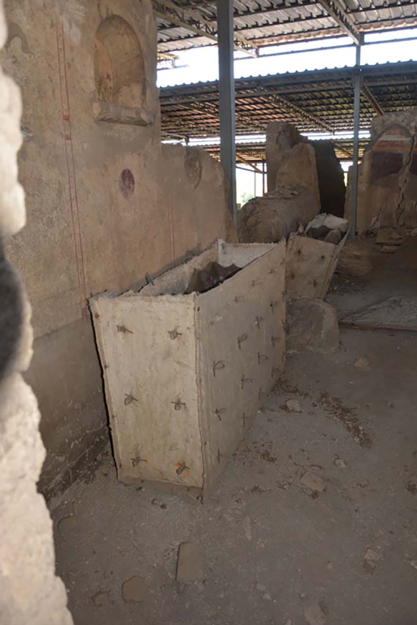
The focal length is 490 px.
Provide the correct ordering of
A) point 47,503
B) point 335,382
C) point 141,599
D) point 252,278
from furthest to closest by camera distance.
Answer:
point 335,382 → point 252,278 → point 47,503 → point 141,599

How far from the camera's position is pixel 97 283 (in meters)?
3.85

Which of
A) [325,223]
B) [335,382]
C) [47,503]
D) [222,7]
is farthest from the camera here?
[325,223]

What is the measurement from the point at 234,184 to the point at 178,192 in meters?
2.12

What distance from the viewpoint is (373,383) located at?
5161 mm

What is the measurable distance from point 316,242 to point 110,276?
400cm

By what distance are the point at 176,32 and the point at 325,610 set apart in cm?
1343

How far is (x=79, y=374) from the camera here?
3.73m

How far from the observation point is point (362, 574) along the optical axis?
2916 mm

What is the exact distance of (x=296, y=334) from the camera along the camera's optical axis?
596cm

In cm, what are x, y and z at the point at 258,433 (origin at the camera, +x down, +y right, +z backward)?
(106, 44, -424)

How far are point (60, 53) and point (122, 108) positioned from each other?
687mm

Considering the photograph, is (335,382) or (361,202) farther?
(361,202)

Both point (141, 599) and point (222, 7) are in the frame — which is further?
point (222, 7)

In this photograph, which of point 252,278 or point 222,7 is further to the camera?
point 222,7

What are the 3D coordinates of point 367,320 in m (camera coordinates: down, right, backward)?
(0.11, 2.25, -6.89)

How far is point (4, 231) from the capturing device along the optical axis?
3.75ft

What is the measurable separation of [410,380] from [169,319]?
3.19 m

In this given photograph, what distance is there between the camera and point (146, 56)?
4458 millimetres

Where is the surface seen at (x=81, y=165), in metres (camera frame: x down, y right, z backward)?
(-1.08, -0.93, -3.58)

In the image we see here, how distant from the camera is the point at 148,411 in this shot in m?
3.50

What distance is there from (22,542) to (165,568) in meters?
1.89

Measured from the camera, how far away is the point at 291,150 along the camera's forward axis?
11834 millimetres
